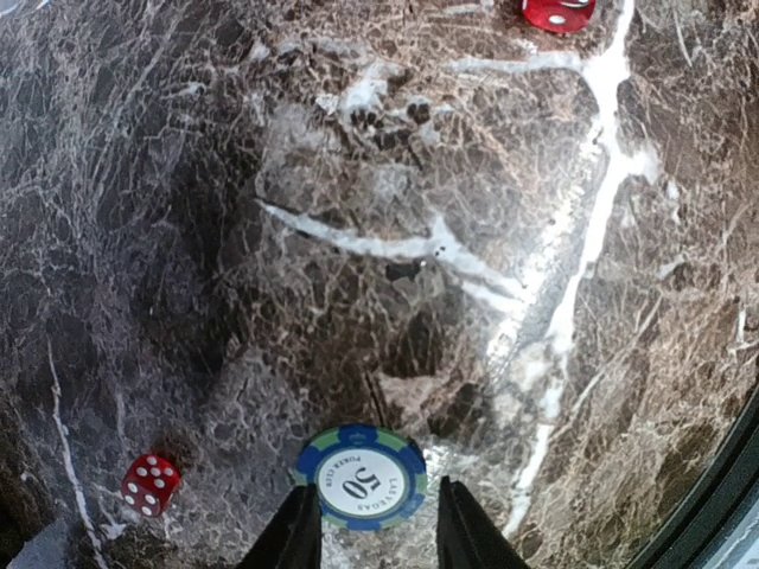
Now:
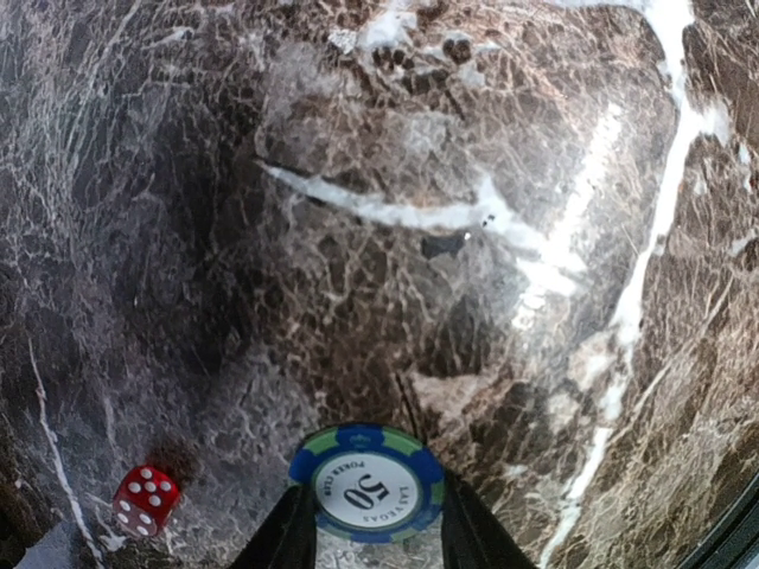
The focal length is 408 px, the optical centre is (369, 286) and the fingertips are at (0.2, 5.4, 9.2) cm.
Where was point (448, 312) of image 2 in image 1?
[407, 324]
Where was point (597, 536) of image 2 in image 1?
[548, 525]
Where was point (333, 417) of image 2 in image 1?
[314, 410]
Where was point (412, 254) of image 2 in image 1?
[378, 277]
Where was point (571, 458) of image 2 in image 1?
[517, 450]
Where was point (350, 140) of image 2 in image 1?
[331, 186]
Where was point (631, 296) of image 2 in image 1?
[563, 313]
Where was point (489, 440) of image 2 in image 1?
[444, 432]
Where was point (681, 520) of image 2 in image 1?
[629, 515]
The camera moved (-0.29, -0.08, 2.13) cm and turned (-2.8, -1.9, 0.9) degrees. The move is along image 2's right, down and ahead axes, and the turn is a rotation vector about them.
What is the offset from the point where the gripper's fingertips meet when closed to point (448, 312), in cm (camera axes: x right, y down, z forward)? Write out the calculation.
Match in image 1: (407, 324)
Lens distortion: small
Corrected for the turn = (407, 324) rotated by (2.8, 1.9, -0.9) degrees = (421, 303)
Parallax in x = 421 - 448 = -27 px
Pixels from centre = 421 - 369 = 52 px
Depth = (focal length * move right - pixels from centre * move ahead) / parallax = (408 * (-0.29) - 52 * 2.13) / (-27) = (-118.32 - 110.76) / (-27) = -229.08 / (-27) = 8.5 cm
Right of the camera = (x - centre x) * depth / focal length = (448 - 369) * 8.5 / 408 = 1.6 cm
Down from the camera = (y - centre y) * depth / focal length = (312 - 286) * 8.5 / 408 = 0.5 cm
From the fingertips = (right, down, depth) - fingertips = (1.6, 0.5, 8.5) - (0.2, 5.4, 9.2) = (1.4, -4.9, -0.7) cm
Would the fingertips close on that exact spot? no
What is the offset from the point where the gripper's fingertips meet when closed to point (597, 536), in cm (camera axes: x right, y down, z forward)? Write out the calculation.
Match in image 1: (548, 525)
Lens distortion: too large to triangulate
Depth by eye ≈ 9.6 cm
Right of the camera ≈ 7.0 cm
Down from the camera ≈ 7.7 cm
From the fingertips = (right, down, depth) - fingertips = (7.0, 7.7, 9.6) - (0.2, 5.4, 9.2) = (6.8, 2.3, 0.4) cm
Would the fingertips close on that exact spot? no
